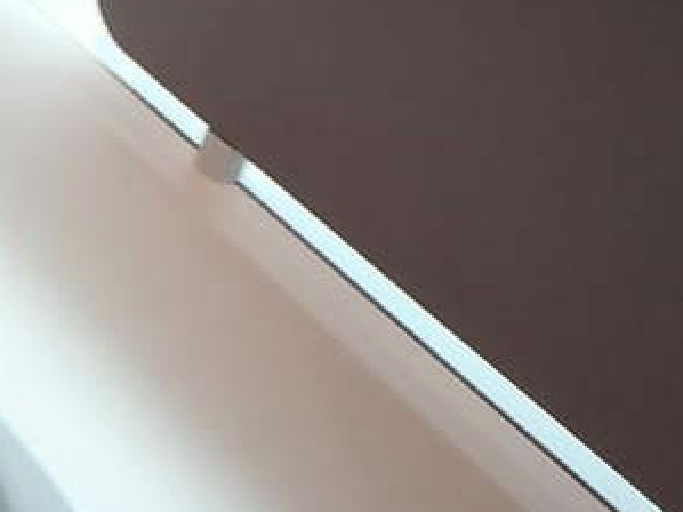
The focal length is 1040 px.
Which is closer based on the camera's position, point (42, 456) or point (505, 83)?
point (42, 456)

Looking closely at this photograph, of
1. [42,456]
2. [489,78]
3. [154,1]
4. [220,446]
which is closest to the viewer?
[42,456]

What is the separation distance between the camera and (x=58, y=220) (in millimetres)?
399

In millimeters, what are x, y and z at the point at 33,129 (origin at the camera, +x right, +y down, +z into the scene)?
(-133, -55, 436)

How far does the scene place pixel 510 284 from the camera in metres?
0.396

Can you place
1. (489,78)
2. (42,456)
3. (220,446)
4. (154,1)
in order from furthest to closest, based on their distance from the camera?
(154,1) → (489,78) → (220,446) → (42,456)

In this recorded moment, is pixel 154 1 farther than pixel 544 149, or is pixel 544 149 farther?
pixel 154 1

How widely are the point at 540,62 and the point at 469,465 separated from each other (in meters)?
0.148

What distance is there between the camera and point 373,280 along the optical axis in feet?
1.506

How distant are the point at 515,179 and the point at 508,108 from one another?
0.026 metres

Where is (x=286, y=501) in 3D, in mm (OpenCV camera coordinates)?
(-18, 80, 345)

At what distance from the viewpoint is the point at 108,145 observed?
0.452 metres

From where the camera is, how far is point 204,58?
1.461ft

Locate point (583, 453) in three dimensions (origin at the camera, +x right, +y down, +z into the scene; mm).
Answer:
(94, 77, 431)

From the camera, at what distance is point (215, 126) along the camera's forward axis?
455 mm

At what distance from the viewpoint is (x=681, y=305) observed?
36.3 cm

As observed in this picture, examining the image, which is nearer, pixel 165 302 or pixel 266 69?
pixel 165 302

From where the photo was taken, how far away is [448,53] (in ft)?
1.246

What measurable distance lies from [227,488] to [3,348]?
0.087 m

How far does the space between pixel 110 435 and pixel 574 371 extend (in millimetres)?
169

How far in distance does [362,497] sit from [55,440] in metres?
0.106

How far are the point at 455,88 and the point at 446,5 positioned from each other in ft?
0.098

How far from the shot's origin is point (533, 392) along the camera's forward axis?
0.406 metres
